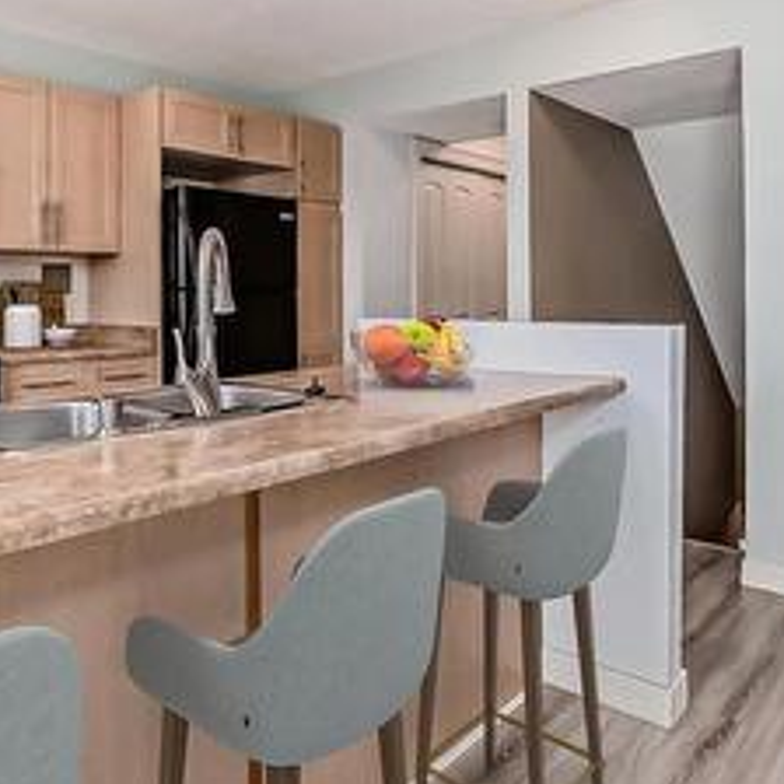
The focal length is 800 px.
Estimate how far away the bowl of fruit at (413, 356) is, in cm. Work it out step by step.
Edges: (359, 353), (469, 354)
Actual size ~ 27.5 cm
Apparent size = sqrt((469 - 359)**2 + (354 - 353)**2) = 110 px
Distance from the camera = focal length * actual size / apparent size = 800 * 27.5 / 110 = 200.0 cm
